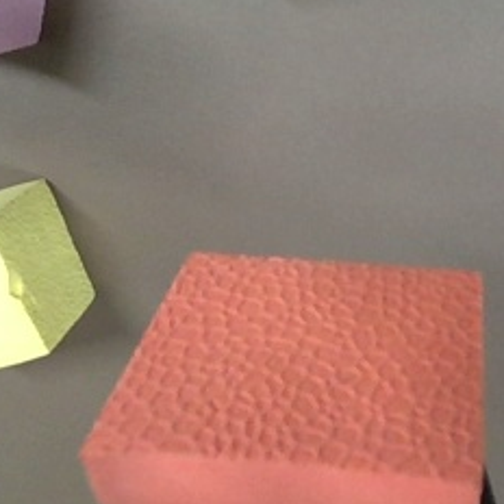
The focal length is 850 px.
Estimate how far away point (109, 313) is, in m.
0.385
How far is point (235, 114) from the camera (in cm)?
35.6
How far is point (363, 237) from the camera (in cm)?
37.0
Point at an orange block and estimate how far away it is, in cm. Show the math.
Pixel: (287, 437)
Edges: (92, 487), (481, 487)
Size in pixels = 481 - 92 = 389 px
Actual size: about 5.6 cm
Depth = focal length * actual size / size in pixels = 850 * 5.6 / 389 = 12.2 cm
